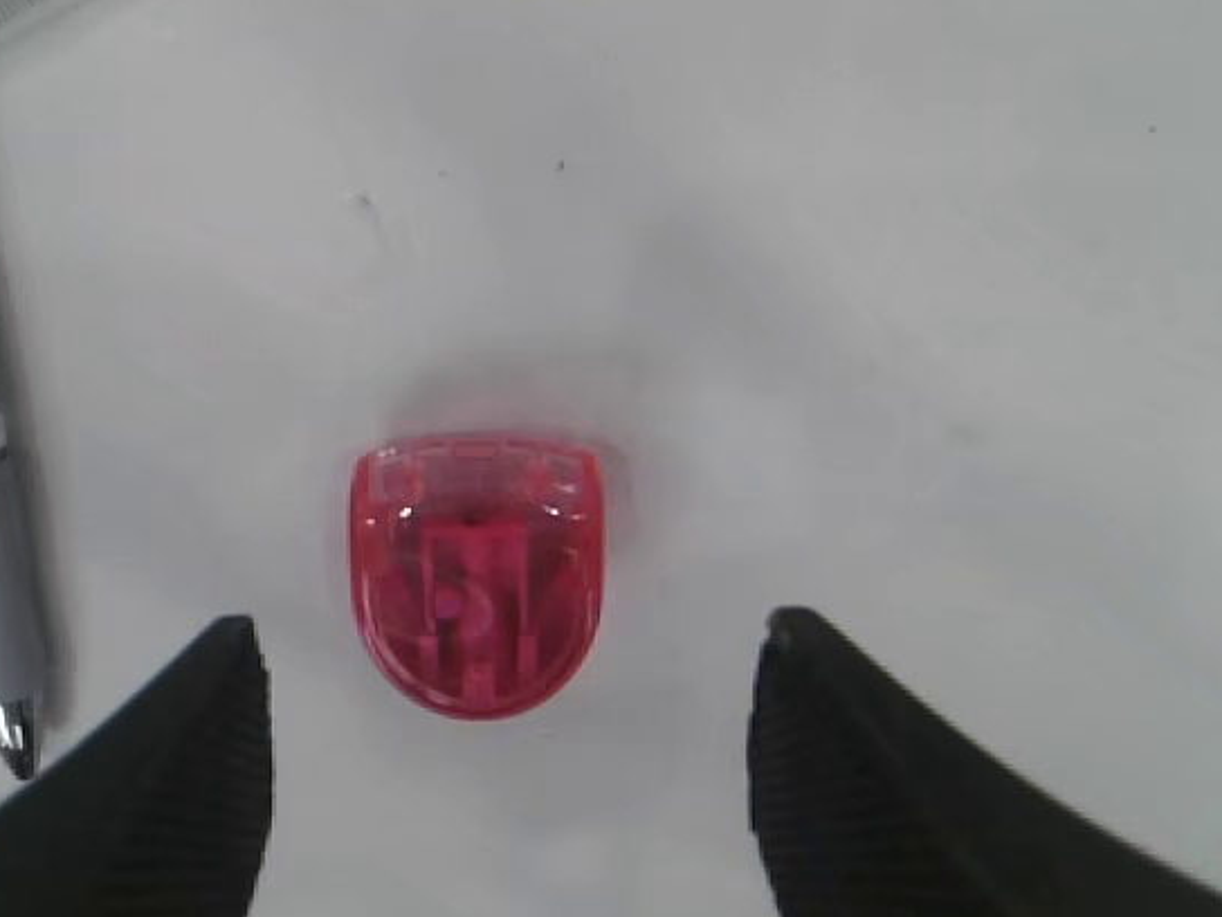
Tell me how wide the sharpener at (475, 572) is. About 1.4 inches.
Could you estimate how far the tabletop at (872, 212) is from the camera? About 6.2 inches.
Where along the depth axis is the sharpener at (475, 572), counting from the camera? About 6.2 inches.
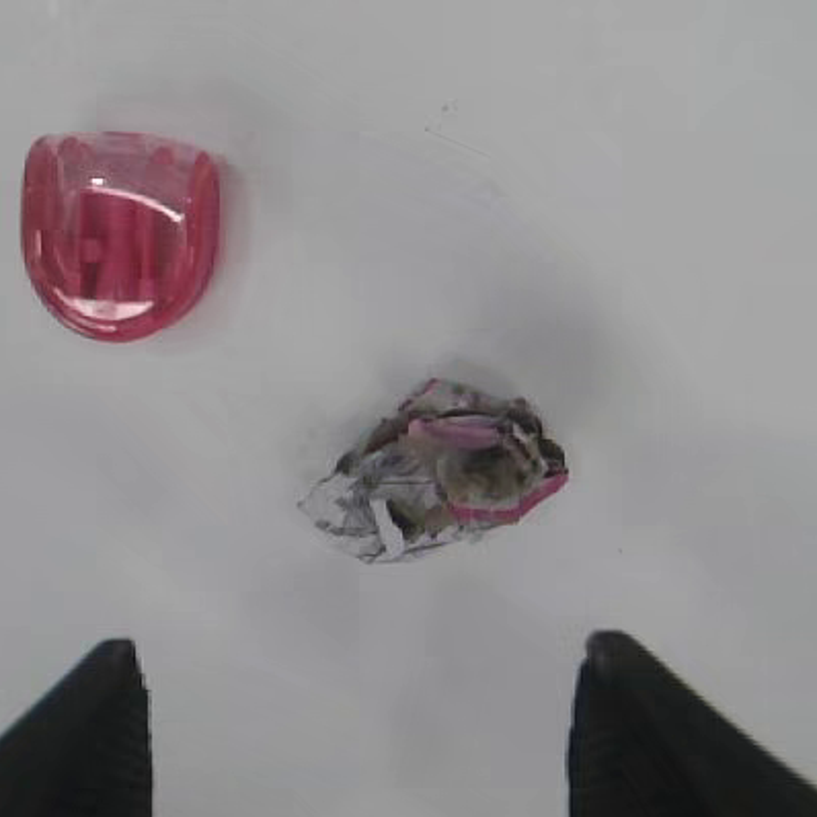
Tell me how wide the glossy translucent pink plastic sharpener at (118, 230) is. About 1.5 inches.
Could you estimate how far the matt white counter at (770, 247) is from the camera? About 8.1 inches.
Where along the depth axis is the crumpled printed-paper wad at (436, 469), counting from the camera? About 7.8 inches.
